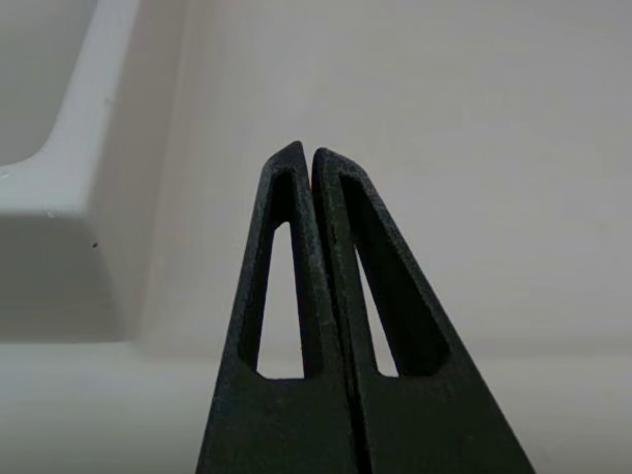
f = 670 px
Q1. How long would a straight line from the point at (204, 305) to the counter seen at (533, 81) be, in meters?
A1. 0.181 m

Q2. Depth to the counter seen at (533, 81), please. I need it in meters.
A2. 0.302 m

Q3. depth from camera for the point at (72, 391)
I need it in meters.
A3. 0.190 m

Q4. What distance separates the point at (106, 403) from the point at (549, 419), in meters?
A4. 0.124 m

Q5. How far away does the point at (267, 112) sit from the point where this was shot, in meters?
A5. 0.285 m

